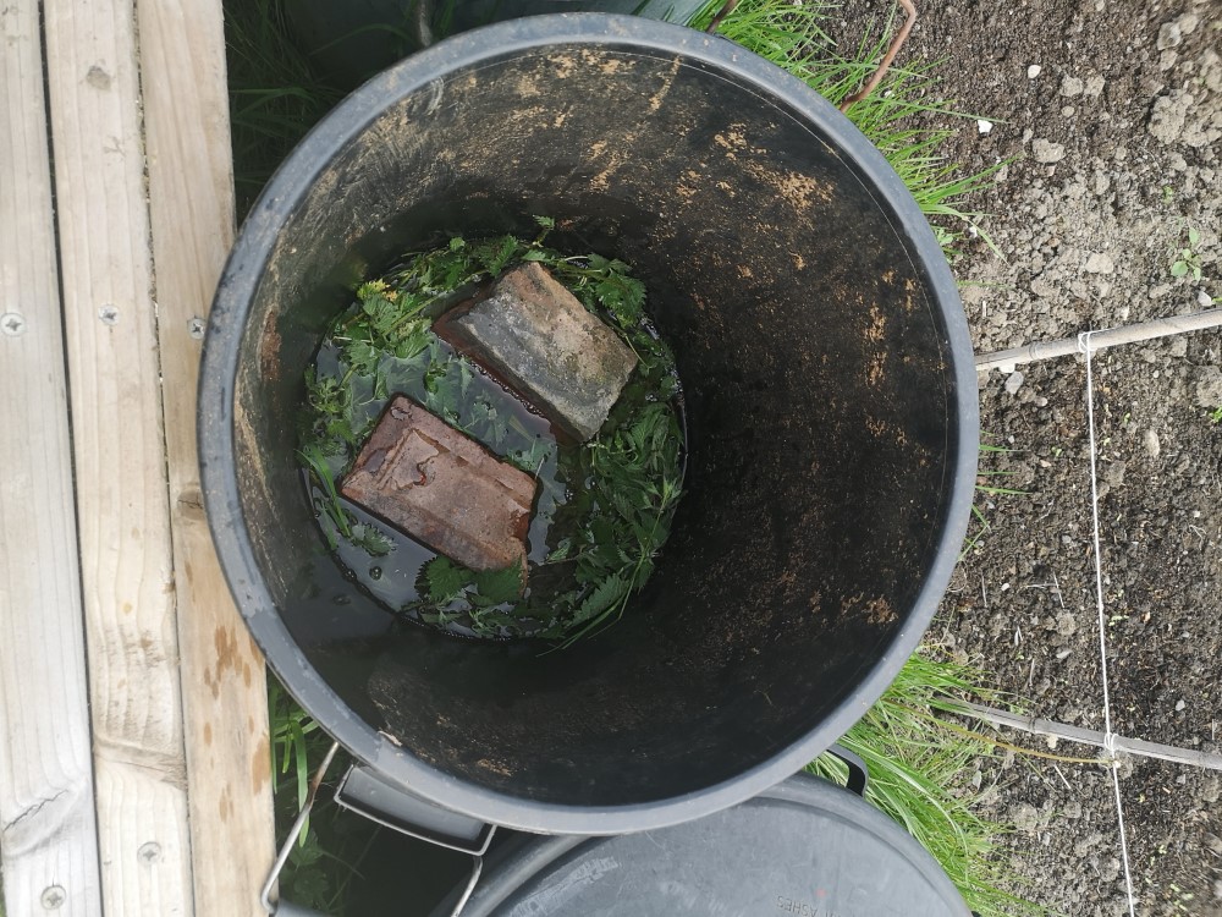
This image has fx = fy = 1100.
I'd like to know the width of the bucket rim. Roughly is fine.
around 0.45 m
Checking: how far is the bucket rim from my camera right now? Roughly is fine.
around 0.58 m
